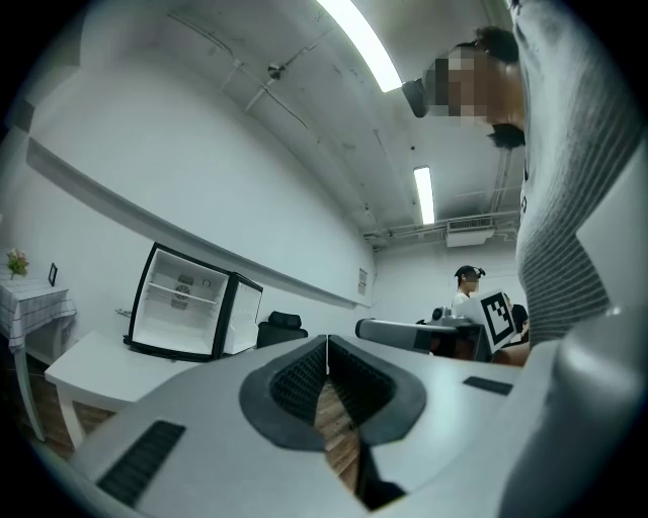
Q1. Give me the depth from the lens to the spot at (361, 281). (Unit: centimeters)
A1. 327

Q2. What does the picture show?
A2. A fisheye view from a gripper in a white-walled room, with an open mini fridge on a white table, a small table with flowers on the left, and two people on the right.

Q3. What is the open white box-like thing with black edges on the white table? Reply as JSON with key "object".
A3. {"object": "mini fridge"}

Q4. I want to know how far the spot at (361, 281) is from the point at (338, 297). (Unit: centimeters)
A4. 87

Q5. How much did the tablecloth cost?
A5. I can't tell the tablecloth's price from the photo.

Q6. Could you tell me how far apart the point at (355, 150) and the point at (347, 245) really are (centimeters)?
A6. 165

